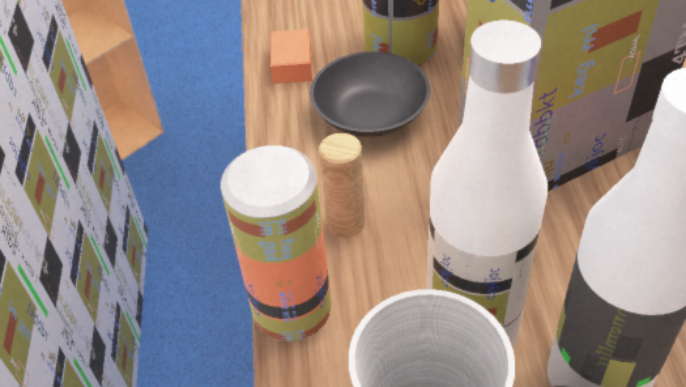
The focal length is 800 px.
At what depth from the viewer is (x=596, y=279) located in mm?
390

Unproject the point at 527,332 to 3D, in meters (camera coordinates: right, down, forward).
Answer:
(0.118, 0.089, 0.515)

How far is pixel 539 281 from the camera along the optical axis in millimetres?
540

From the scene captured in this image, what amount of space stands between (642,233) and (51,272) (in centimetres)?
94.2

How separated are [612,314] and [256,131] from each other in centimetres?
34.3

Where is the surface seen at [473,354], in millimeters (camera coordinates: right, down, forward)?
(68, 84, 421)

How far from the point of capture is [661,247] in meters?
0.359

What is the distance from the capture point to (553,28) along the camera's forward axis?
46.4cm

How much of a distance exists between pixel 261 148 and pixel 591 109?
237 mm

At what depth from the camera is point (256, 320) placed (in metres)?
0.516

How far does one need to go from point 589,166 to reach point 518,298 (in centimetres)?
18.2

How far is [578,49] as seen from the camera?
1.609ft

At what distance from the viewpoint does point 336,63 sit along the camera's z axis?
66.2 centimetres

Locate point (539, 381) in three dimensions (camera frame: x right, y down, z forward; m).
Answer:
(0.120, 0.114, 0.493)

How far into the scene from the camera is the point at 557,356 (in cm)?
46.8

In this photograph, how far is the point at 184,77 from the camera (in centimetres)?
211.6
